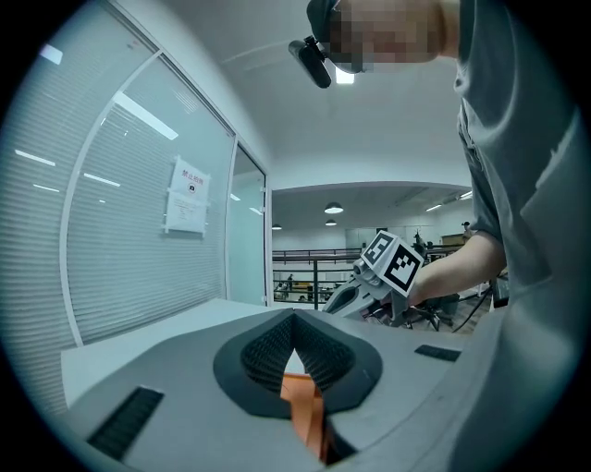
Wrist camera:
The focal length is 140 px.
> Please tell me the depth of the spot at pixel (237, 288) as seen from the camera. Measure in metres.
Roughly 1.396 metres.
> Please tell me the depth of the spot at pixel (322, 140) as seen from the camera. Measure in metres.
Roughly 2.208 metres.
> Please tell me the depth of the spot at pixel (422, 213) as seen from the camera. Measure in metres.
Roughly 4.175 metres.
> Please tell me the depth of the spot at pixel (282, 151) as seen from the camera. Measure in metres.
Roughly 2.338 metres.
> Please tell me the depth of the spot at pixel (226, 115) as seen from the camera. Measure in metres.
Roughly 1.061 metres.
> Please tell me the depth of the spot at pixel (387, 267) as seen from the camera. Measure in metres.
Roughly 0.164 metres.
